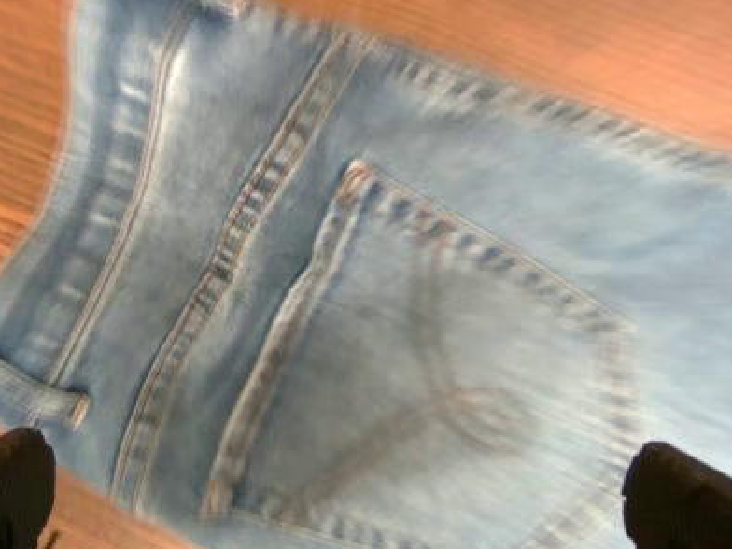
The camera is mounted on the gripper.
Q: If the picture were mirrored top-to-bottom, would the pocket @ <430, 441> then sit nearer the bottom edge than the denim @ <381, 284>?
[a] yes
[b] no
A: b
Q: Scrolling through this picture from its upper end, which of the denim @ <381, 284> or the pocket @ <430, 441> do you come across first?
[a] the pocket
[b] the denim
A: b
